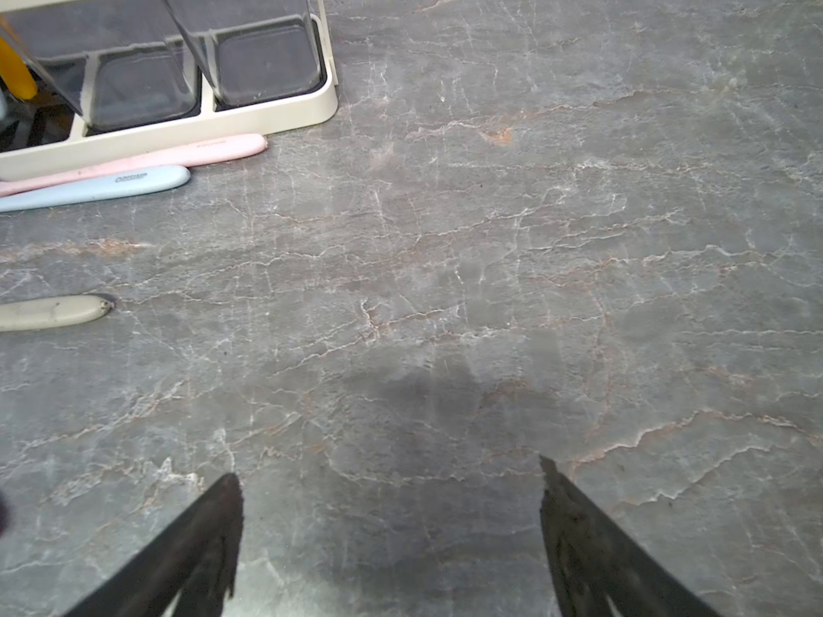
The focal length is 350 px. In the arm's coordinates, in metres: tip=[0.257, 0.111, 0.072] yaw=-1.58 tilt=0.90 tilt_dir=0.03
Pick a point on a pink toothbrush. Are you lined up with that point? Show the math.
Pink toothbrush: pixel (189, 157)
Spot straight below the gripper: (396, 488)
Error right in the picture ~ -0.128 m
Error up in the picture ~ 0.169 m
Picture right, in the arm's axes = (cos(yaw), sin(yaw)) = (cos(-1.58), sin(-1.58)) = (-0.009, -1.000)
Picture up, in the arm's axes = (-sin(yaw), cos(yaw)) = (1.000, -0.009)
Move = error right * picture right + error up * picture up = -0.128 * (-0.009, -1.000) + 0.169 * (1.000, -0.009) = (0.170, 0.126) m
New position = tip + move = (0.257, 0.111) + (0.170, 0.126) = (0.427, 0.237) m
Distance to move = sqrt(0.170**2 + 0.126**2) = 0.212 m
Lined up (within 0.02 m)? 0.212 >= 0.02, so no
